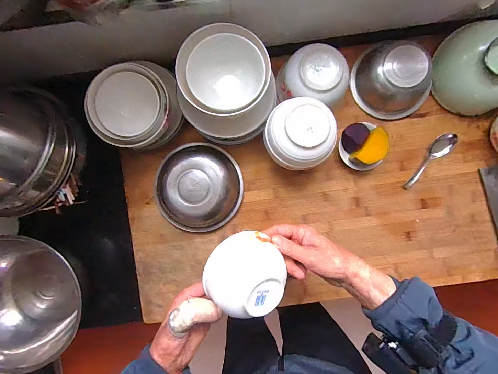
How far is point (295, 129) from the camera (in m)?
0.39
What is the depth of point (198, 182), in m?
0.46
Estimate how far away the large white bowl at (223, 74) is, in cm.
41.1
